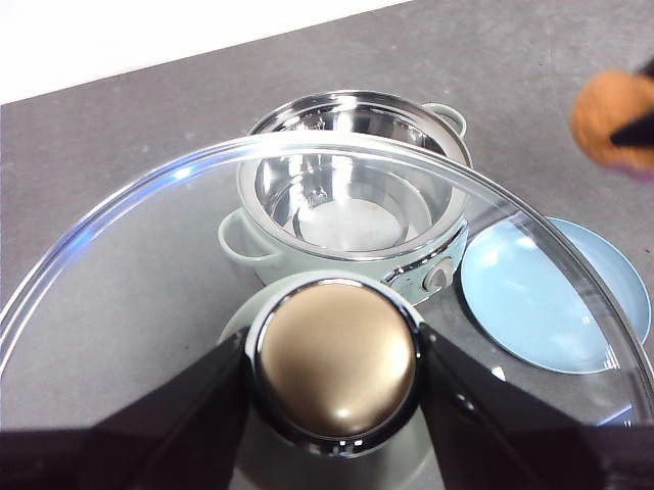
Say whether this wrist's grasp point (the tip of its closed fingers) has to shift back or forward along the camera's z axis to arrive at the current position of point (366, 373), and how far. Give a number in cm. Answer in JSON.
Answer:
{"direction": "back", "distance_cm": 2.9}

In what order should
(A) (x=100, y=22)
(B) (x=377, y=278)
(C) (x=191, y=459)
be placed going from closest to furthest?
(C) (x=191, y=459)
(B) (x=377, y=278)
(A) (x=100, y=22)

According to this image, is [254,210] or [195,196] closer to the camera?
[254,210]

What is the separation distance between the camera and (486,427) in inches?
3.20

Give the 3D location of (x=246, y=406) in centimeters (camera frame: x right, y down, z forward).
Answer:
(-2.2, 4.0, 11.5)

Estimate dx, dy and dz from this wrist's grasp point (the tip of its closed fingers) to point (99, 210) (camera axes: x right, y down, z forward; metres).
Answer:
(-0.080, -0.039, 0.026)

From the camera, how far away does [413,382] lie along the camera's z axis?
0.108 meters

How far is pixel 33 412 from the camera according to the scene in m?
0.456

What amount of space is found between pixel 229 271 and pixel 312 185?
0.147 m

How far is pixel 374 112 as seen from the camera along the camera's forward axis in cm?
54.7

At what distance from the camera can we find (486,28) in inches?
34.31

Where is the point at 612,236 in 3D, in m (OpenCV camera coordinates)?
(0.348, -0.012, 0.583)

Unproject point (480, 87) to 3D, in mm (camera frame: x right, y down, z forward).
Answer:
(239, -260, 762)

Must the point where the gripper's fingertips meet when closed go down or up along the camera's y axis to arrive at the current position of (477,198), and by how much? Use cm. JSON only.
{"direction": "up", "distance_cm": 4.6}

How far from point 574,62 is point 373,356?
0.875m

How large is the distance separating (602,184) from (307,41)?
54.8 centimetres

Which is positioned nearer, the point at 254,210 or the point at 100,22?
the point at 254,210

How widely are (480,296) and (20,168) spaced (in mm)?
646

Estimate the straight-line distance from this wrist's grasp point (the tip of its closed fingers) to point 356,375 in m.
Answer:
0.030

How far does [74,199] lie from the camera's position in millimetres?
625

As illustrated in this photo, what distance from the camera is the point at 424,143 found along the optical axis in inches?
20.77

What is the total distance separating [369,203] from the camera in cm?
51.7

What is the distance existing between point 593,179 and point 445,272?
13.51 inches

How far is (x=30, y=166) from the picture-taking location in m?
0.662

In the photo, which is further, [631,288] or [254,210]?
[631,288]

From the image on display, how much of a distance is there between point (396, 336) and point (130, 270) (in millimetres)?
517

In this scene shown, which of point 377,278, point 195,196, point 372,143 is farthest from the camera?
point 195,196
